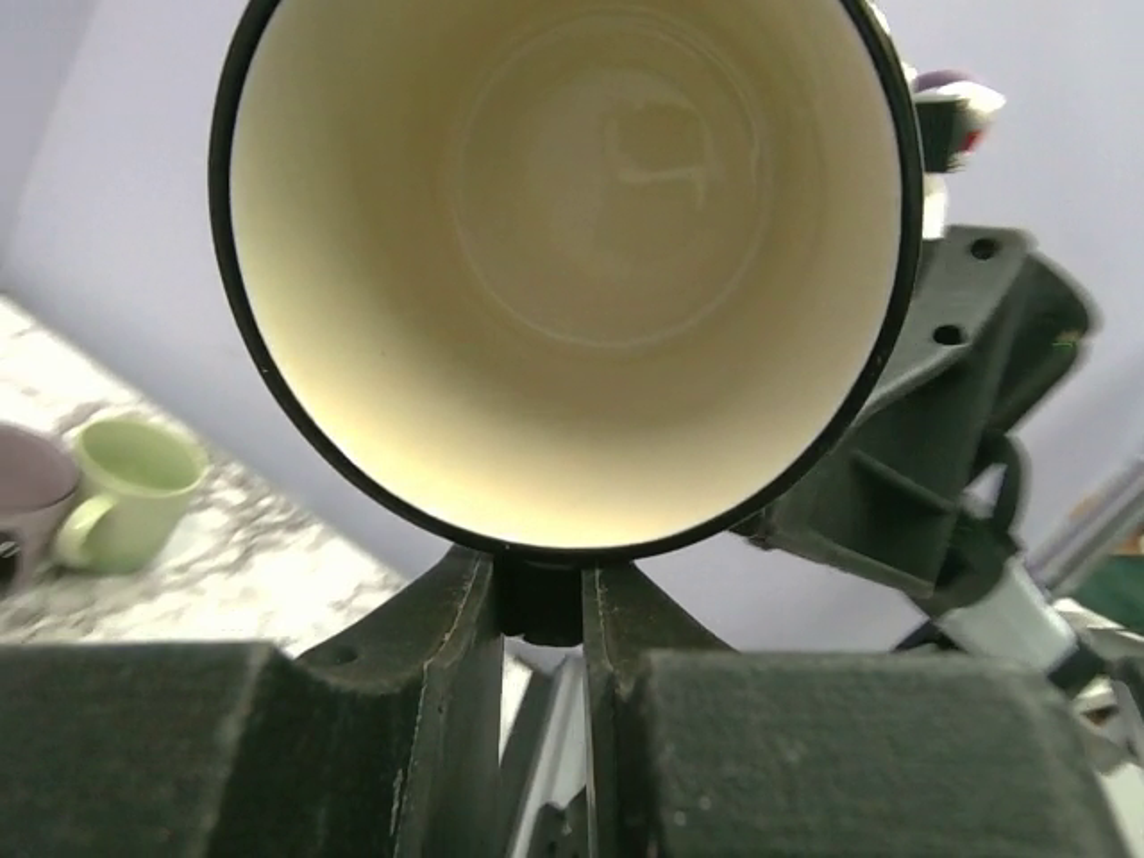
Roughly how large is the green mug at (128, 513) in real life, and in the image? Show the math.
Real span: about 11.5 cm
Edge pixels: (117, 573), (146, 422)
Apparent span = sqrt((146 - 117)^2 + (573 - 422)^2) = 154 px
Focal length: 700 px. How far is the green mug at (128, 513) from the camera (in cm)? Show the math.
Depth = focal length * real span / apparent span = 700 * 11.5 / 154 = 52.3 cm
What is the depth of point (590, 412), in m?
0.132
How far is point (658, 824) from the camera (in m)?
0.030
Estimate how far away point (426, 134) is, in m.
0.123
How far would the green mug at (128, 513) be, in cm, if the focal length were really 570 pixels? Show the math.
Depth = focal length * real span / apparent span = 570 * 11.5 / 154 = 42.6 cm
